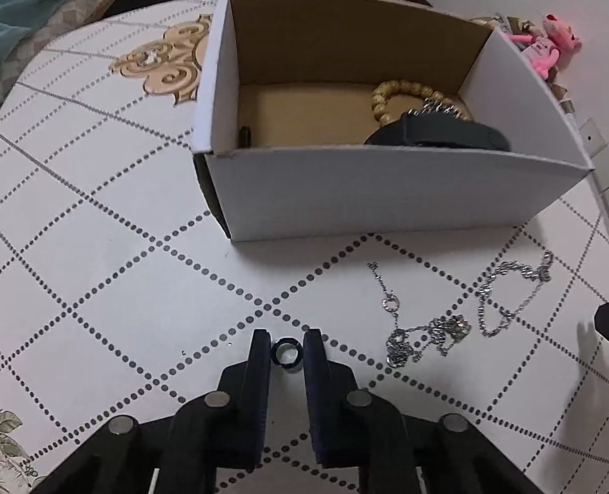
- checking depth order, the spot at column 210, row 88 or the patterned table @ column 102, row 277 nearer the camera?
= spot at column 210, row 88
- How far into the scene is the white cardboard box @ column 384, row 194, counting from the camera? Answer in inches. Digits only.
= 4.7
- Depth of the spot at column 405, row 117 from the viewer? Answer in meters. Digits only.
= 0.131
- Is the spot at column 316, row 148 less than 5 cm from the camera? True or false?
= false
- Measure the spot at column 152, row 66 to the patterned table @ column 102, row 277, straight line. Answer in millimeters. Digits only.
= 173
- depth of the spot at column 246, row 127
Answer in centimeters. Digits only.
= 16.6
